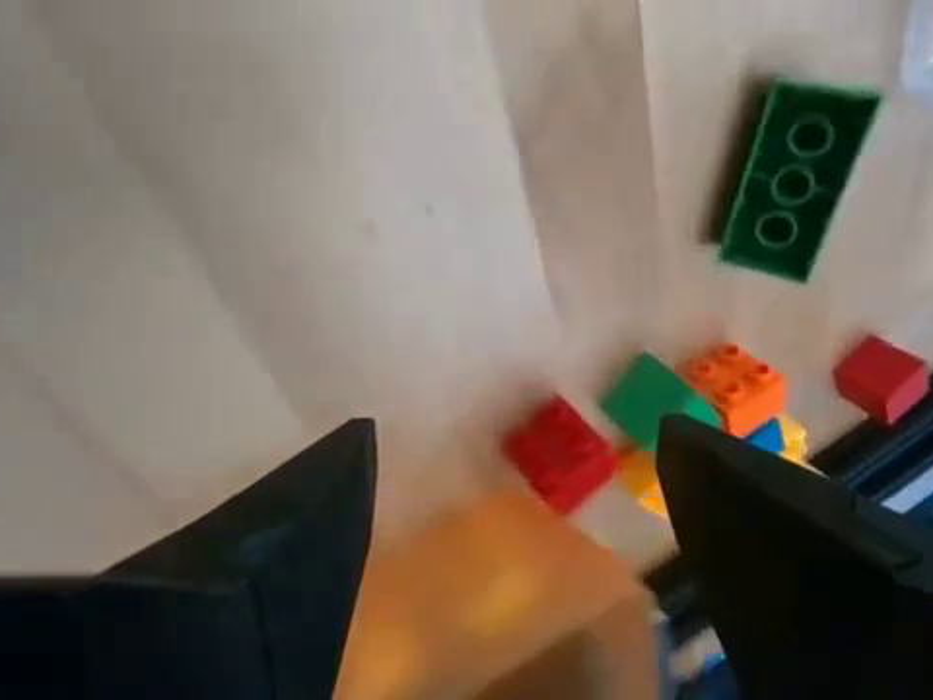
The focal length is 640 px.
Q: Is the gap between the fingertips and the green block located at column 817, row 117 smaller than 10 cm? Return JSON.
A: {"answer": false}
